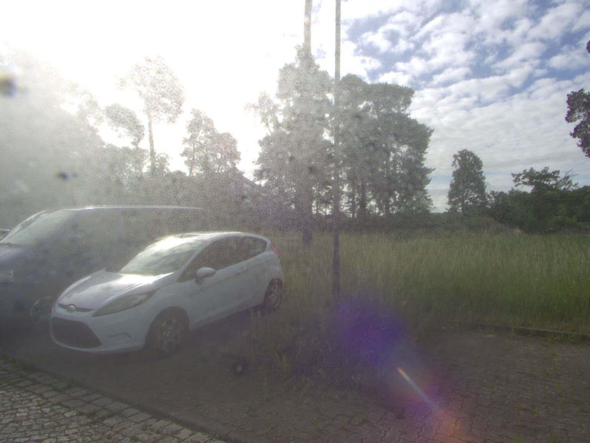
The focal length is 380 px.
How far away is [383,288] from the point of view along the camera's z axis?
5025 mm

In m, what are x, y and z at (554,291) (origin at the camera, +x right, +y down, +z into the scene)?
(4.38, 1.14, 6.36)

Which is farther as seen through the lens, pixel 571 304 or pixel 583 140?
pixel 583 140

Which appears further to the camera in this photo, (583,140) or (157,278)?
(583,140)

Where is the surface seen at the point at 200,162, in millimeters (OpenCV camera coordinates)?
(-17394, -10407, 70179)

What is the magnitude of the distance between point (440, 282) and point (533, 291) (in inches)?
58.9

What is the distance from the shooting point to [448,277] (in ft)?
25.6

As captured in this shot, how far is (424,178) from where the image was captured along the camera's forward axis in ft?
152

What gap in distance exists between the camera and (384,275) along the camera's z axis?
5.22 m

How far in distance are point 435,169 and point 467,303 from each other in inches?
1668

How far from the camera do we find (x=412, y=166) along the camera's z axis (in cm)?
4648

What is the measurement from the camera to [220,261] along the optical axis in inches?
249

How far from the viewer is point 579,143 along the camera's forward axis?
3889 cm

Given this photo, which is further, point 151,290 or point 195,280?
point 195,280

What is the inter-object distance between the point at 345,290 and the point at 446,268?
105 inches

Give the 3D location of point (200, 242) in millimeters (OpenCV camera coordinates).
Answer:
(-1415, 311, 5676)

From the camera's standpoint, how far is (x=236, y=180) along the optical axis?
63794 mm

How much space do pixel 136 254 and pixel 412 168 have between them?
4439 centimetres

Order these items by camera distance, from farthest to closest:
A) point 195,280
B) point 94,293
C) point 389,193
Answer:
point 389,193
point 195,280
point 94,293

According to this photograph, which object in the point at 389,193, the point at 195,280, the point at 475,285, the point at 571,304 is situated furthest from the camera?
the point at 389,193

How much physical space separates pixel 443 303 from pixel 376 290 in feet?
7.25

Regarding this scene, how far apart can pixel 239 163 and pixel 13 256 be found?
58.9 metres

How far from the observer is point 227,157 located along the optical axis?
64.5m
